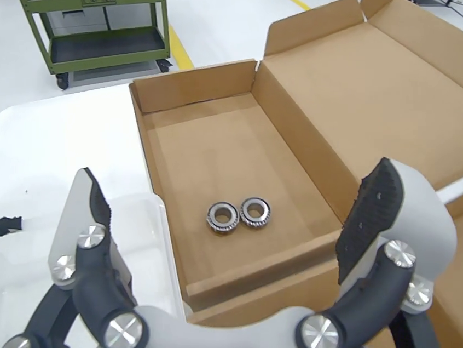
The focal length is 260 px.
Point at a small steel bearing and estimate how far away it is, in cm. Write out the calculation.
Position in the image: (219, 208)
Edges: (213, 204), (232, 230)
Size in pixels = √((232 - 213)² + (230 - 204)²) = 32 px
Real size ≈ 3.8 cm
Distance = focal length × real size / size in pixels = 260 × 3.8 / 32 = 30.9 cm
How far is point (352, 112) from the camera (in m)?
0.34
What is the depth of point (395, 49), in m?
0.39
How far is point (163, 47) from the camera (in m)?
1.46
